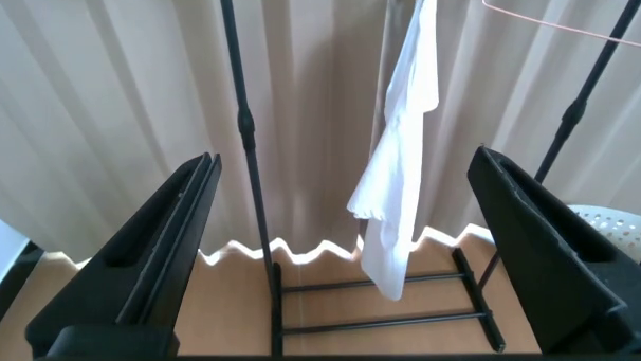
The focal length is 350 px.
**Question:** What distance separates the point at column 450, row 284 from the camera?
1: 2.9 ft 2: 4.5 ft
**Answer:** 2

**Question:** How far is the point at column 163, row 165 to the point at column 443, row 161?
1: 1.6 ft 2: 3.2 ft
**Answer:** 2

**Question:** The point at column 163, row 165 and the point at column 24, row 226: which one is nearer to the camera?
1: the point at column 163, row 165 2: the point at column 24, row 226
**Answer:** 1

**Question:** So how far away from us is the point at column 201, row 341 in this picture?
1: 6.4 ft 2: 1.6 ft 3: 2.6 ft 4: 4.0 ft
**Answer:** 4

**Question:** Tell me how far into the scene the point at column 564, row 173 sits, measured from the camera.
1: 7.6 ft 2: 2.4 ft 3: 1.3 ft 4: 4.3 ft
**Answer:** 4

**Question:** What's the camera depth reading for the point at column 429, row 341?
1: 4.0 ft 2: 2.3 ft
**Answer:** 1

